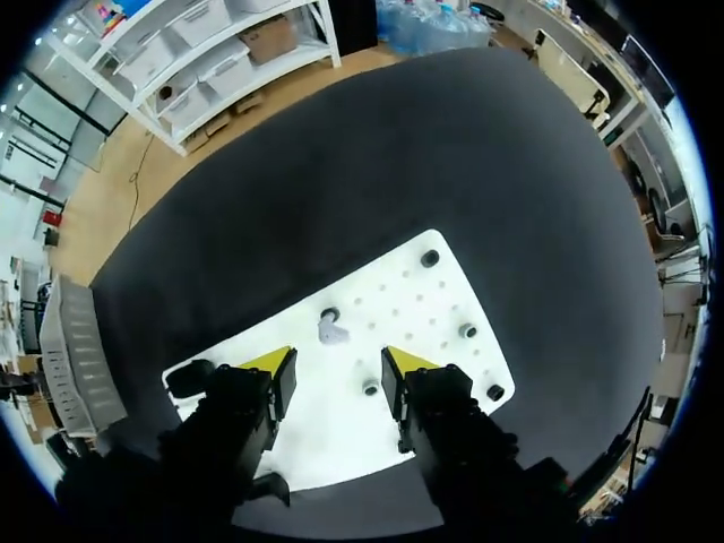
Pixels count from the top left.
What depth would a depth sensor at the camera report for pixel column 244, row 231? A rough figure will do. Spell it out. One hundred ninety-five millimetres
What depth would a depth sensor at the camera report for pixel column 361, row 317? A rough figure will do. Spell it out. One hundred sixty-five millimetres
What depth would a depth sensor at the camera report for pixel column 171, row 223? A rough figure will do. Spell it out. Two hundred ten millimetres
What depth would a depth sensor at the camera report for pixel column 342, row 129? A rough figure will do. Spell it out. Two hundred one millimetres
What depth would a depth sensor at the camera report for pixel column 365, row 358? A rough figure will do. Spell it out. One hundred sixty millimetres
What depth would a depth sensor at the camera report for pixel column 493, row 132? A rough figure will do. Spell it out. One hundred eighty-four millimetres
distance from pixel column 244, row 231 to pixel column 361, row 317? A rough figure will do. Spell it out. One hundred twenty-three millimetres
